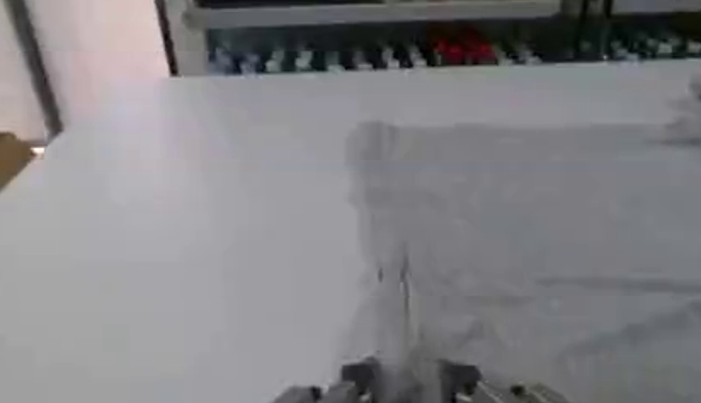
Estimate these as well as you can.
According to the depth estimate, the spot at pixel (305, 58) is 1.44 m from the camera.
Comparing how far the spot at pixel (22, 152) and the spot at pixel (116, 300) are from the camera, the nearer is the spot at pixel (116, 300).
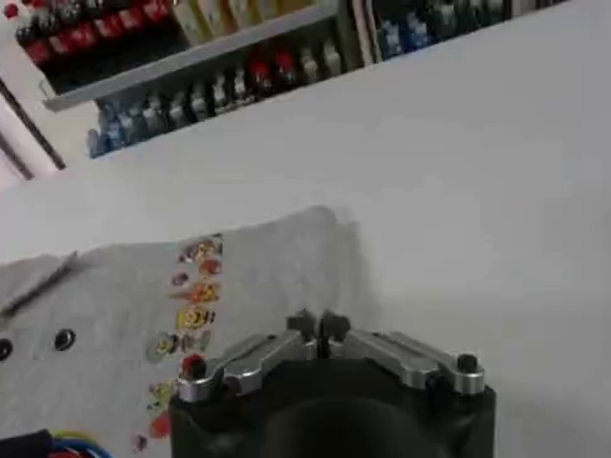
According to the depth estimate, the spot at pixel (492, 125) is 0.34 m from the camera.
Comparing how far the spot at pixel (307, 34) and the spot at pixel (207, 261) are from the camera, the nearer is the spot at pixel (207, 261).
